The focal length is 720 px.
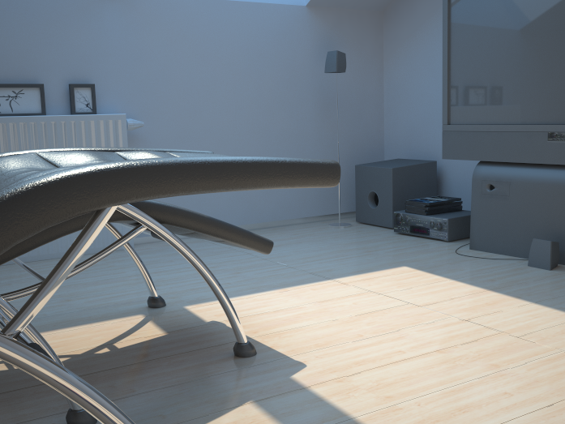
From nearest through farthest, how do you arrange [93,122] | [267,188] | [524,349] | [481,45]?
[267,188] → [524,349] → [481,45] → [93,122]

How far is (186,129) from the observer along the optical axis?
4572 millimetres

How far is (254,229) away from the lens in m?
4.89

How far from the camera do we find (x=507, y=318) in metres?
2.67

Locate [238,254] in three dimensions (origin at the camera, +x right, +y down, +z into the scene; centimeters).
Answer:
(-24, 24, 404)

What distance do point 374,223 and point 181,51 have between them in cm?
169

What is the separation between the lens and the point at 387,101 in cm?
535

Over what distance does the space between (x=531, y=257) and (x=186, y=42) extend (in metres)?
2.45

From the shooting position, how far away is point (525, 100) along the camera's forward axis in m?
3.66

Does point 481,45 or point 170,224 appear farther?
point 481,45

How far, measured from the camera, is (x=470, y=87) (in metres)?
3.94

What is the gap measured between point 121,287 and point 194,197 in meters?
1.37

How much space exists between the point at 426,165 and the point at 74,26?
2.37 metres

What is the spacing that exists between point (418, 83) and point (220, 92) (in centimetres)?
142

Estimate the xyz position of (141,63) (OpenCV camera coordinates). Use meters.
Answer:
(-0.85, -0.89, 4.37)

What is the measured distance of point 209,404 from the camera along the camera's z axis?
197 cm

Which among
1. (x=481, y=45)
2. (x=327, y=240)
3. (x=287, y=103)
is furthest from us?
(x=287, y=103)

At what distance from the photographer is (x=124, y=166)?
3.72 ft

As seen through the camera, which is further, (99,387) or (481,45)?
(481,45)

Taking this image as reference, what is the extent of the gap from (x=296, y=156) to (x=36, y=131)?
1.77 meters

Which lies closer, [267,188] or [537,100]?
[267,188]

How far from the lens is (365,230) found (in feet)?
15.5

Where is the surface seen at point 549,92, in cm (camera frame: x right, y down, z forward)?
(134, -60, 355)
